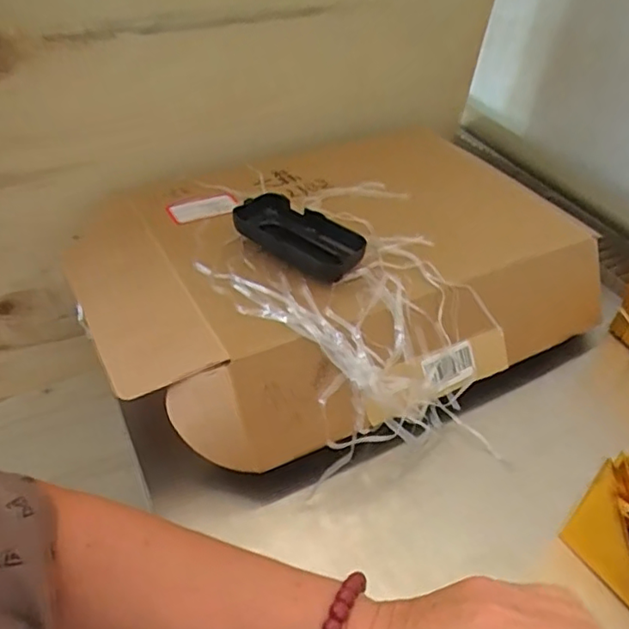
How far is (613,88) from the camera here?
664 millimetres

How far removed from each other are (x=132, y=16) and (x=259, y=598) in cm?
45.7

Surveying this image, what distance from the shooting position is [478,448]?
0.479 metres

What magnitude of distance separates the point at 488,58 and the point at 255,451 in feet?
1.977

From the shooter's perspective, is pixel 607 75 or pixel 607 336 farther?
pixel 607 75

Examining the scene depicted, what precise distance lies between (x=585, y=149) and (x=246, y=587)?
0.612 metres

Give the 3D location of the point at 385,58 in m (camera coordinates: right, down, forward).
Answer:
(0.084, -0.303, 0.714)

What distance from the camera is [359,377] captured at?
0.411m

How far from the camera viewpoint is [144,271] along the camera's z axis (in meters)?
0.492

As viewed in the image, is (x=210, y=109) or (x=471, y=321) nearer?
(x=471, y=321)

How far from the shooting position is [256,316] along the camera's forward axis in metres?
0.417

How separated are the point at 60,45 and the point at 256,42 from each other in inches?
6.88

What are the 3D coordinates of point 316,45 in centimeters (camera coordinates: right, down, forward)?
(0.2, -28.1, 63.3)

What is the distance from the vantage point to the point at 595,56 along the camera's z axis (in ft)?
2.199

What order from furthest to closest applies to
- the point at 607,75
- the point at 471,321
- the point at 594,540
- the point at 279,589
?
the point at 607,75, the point at 471,321, the point at 594,540, the point at 279,589

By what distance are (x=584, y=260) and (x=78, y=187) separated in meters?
0.473

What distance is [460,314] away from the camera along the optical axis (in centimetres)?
48.2

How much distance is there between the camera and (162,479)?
44.5 cm

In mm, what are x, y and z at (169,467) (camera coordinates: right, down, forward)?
(-106, 112, 444)

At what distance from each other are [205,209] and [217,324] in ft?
0.569

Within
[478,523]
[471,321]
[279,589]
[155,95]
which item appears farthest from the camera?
[155,95]

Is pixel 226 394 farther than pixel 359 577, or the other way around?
pixel 226 394

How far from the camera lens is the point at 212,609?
0.320 metres
